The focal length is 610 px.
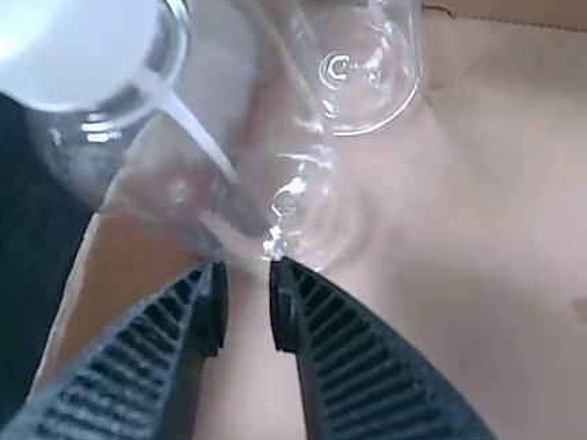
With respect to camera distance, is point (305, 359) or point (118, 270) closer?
point (305, 359)

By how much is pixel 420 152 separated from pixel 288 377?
0.228 ft

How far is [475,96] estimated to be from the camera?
165 millimetres

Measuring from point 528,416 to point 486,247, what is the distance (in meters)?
0.041

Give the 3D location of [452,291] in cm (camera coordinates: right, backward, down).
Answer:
(4.0, -15.7, 1.8)

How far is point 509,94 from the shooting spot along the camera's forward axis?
0.163 m

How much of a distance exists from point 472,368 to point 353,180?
2.23 inches

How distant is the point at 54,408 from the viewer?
0.091m

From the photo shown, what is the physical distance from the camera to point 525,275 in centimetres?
15.3

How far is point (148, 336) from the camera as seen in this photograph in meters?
0.108

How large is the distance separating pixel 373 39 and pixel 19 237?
0.405 feet

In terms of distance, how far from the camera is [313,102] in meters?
0.173

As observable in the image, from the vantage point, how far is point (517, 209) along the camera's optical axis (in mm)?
157

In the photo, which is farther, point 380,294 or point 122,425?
point 380,294

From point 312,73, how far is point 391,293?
6.4 centimetres

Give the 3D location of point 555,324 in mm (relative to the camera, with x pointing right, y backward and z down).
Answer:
(62, -149, 25)

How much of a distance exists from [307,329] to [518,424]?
0.068 m

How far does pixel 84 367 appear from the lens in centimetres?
9.8

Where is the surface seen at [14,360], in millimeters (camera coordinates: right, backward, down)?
(-83, -184, 42)

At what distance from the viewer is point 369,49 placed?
0.170 m
